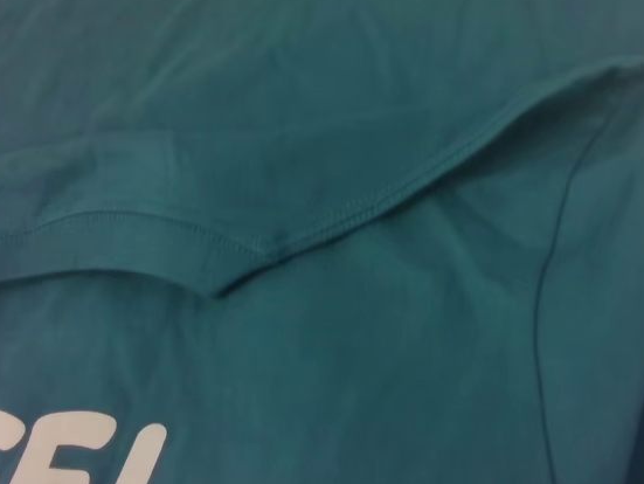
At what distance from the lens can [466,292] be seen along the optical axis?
0.244m

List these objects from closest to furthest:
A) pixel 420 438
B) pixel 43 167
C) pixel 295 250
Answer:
pixel 420 438 → pixel 295 250 → pixel 43 167

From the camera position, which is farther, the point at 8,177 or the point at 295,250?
the point at 8,177

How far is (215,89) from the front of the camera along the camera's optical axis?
0.343m

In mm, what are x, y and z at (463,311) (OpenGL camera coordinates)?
(48, -24, -241)

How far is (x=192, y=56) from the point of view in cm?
36.2

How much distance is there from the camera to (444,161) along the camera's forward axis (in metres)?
0.275

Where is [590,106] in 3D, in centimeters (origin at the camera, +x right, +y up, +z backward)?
(10.1, 5.1, -26.6)

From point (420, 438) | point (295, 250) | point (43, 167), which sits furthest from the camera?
point (43, 167)

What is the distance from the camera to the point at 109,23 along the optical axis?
400 mm

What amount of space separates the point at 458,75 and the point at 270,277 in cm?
11.7

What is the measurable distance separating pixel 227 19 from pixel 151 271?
14.9cm

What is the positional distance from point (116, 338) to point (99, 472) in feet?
0.173

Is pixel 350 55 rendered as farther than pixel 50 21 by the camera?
No

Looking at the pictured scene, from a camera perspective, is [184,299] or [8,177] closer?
[184,299]

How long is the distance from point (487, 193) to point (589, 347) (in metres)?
0.070

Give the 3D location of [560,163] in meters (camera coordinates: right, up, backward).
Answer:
(0.087, 0.029, -0.258)

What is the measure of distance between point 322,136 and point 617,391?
158 mm

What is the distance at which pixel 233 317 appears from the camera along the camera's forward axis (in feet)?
0.891

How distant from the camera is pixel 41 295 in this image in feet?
1.009

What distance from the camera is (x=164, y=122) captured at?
0.341 metres

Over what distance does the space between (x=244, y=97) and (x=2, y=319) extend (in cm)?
14.4

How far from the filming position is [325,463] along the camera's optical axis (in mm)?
230
